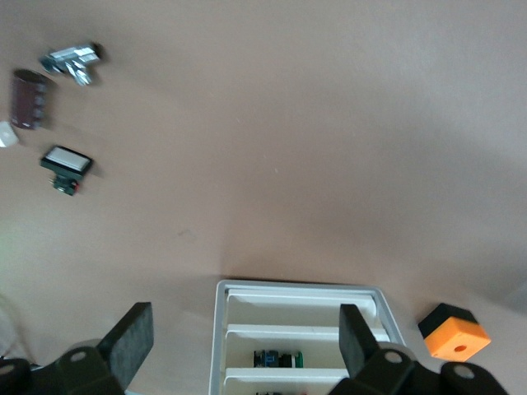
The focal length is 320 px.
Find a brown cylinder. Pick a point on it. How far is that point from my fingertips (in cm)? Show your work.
Where the fingertips would meet: pixel (246, 321), depth ≈ 16.4 cm
Brown cylinder: pixel (28, 90), depth ≈ 34.5 cm
Forward = object depth - fingertip depth = 34.5 - 16.4 = 18.1 cm
Right of the fingertips ≈ -24.9 cm
Down from the fingertips ≈ -18.3 cm
Distance = √(forward² + right² + down²) = √(18.1² + (-24.9)² + (-18.3)²) = 35.8 cm
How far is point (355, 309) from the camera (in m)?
0.14
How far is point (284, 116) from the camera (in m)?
0.39
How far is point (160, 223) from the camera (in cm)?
47.9
